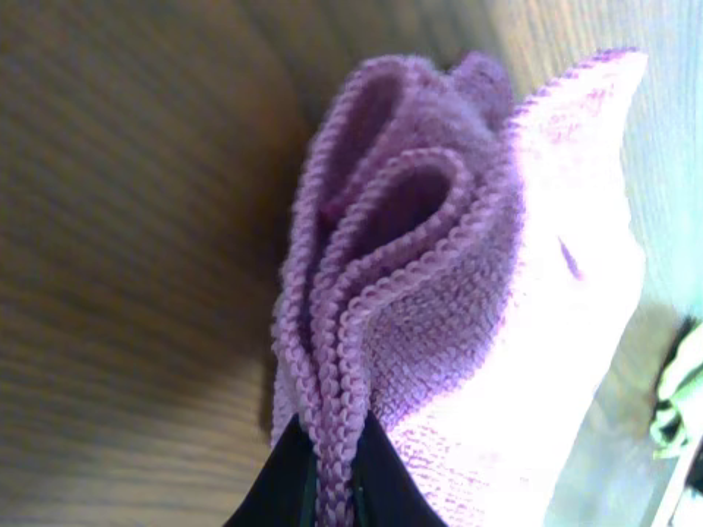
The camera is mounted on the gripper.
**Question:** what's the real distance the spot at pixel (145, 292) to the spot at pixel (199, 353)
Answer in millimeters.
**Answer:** Approximately 20 mm.

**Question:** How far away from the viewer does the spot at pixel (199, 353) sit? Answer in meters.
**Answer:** It's about 0.100 m away.

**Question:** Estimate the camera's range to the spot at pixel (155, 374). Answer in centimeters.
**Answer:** Roughly 9.4 cm from the viewpoint.

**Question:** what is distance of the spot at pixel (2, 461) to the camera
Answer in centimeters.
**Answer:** I'd say 7.7 cm.

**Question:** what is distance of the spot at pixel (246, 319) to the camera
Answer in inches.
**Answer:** Close to 4.2 in.

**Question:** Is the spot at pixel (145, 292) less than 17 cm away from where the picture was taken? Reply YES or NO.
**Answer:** YES

